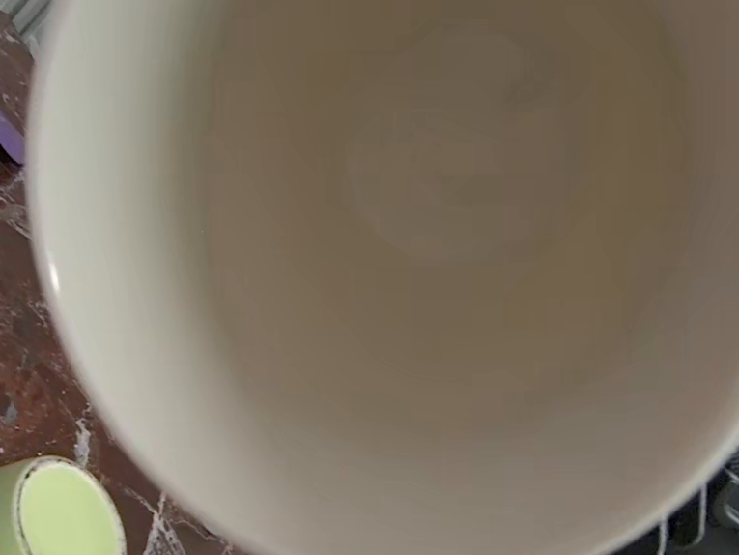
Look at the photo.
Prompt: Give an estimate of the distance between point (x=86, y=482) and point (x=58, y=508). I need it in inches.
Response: 0.9 inches

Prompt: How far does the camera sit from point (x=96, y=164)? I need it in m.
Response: 0.077 meters

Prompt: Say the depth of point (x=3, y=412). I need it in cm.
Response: 36.4 centimeters

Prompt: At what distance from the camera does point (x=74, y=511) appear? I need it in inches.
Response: 9.1 inches

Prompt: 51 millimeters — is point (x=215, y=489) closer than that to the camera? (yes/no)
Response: No

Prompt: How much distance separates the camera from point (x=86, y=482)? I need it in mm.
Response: 247 millimeters

